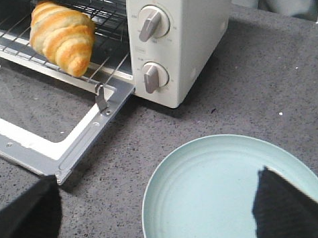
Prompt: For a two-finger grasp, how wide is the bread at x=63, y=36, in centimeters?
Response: 8.2 centimeters.

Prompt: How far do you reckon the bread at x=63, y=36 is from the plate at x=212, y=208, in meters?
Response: 0.264 meters.

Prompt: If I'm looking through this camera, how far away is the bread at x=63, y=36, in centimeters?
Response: 39.6 centimeters.

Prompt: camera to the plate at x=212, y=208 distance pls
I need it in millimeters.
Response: 359 millimeters.

